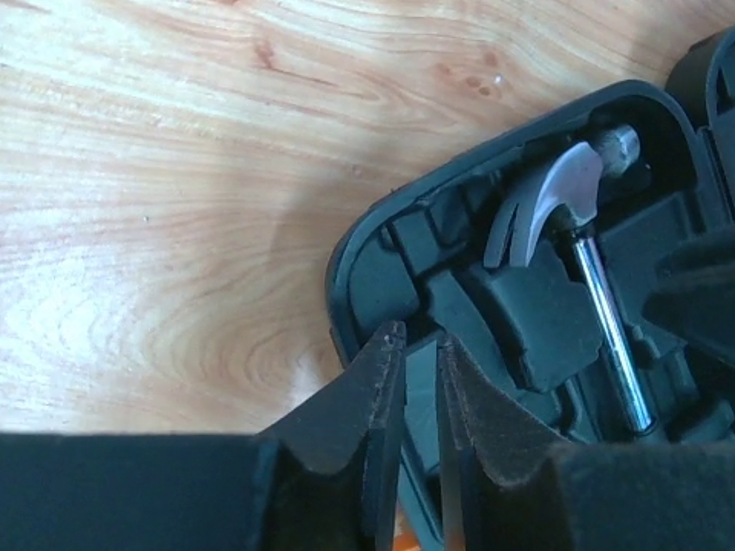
Would a gripper nudging the hammer seen at (559, 192) straight to the image's vertical midline push it right or left? Return JSON.
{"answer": "left"}

If an object sitting exactly at the photo's centre swapped places with the hammer seen at (559, 192), which way would that object move, right or left? Return JSON.
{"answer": "right"}

